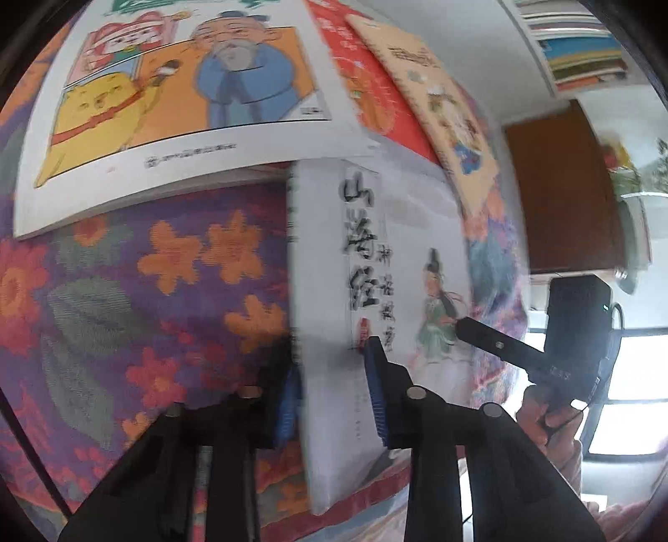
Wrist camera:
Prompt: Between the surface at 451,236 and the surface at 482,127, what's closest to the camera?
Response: the surface at 451,236

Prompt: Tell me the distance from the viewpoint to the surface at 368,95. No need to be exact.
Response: 15 cm

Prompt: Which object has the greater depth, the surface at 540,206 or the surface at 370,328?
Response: the surface at 540,206

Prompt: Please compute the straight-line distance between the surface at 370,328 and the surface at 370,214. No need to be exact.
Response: 6 cm

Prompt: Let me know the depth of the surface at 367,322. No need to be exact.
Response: 13 cm

